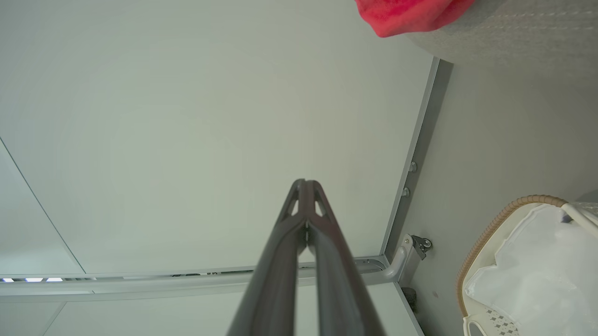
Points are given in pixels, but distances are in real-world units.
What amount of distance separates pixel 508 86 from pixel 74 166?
110.3cm

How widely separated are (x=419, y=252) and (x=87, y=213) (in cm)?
105.9

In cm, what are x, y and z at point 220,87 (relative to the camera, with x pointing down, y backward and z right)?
(-20.5, -58.3, -20.0)

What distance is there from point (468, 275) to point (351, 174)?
0.404 m

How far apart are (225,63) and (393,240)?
88.9cm

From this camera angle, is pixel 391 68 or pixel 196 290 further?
pixel 196 290

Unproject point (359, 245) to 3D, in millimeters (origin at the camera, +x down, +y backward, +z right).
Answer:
(313, -913, 242)

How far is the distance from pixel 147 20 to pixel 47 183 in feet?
1.827

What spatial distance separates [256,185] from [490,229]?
580mm

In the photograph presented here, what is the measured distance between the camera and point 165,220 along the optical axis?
0.750 m

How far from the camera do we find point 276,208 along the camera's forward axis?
2.558 feet

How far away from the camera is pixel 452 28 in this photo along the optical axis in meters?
0.214

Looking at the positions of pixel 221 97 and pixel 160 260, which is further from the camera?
pixel 160 260

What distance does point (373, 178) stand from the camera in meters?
0.764

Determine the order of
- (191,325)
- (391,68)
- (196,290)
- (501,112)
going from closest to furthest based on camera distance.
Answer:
1. (501,112)
2. (391,68)
3. (191,325)
4. (196,290)

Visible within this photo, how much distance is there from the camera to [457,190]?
2.052 feet

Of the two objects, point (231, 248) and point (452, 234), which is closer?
point (452, 234)

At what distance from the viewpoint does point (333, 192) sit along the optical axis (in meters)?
0.777

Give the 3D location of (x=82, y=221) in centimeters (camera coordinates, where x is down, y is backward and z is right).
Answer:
(17.6, -70.7, -69.6)

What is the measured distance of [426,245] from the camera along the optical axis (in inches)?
28.48

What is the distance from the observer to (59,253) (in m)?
0.739

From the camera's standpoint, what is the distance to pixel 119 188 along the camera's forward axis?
671 millimetres

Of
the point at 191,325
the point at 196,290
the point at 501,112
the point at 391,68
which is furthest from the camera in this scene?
the point at 196,290
